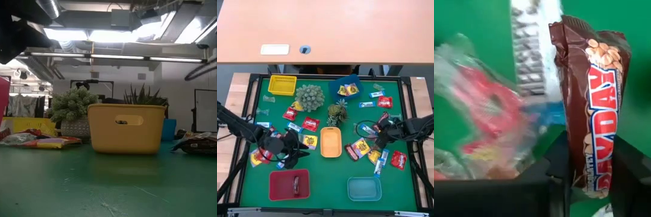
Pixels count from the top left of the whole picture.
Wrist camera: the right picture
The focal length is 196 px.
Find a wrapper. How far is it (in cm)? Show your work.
Position in the image: (590, 166)
Edge pixels: (587, 23), (611, 178)
Apparent span = sqrt((611 - 587)**2 + (178 - 23)**2) = 157 px
Real span ~ 6.8 cm
Distance from the camera = focal length * real span / apparent span = 196 * 6.8 / 157 = 8.5 cm
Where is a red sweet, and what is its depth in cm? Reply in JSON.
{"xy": [485, 108], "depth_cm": 10.0}
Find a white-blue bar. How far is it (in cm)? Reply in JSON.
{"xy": [531, 48], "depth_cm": 10.7}
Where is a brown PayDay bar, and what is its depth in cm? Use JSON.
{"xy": [594, 90], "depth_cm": 7.5}
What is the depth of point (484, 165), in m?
0.098
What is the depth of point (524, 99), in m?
0.104
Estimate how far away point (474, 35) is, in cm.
11.3
